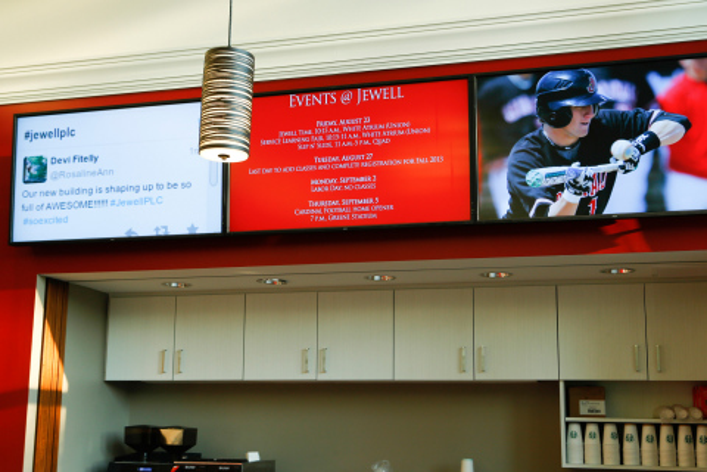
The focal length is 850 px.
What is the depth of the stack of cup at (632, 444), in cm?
482.4
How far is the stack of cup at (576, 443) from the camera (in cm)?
487.1
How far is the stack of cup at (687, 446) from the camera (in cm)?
473.0
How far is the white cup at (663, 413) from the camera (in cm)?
483.6
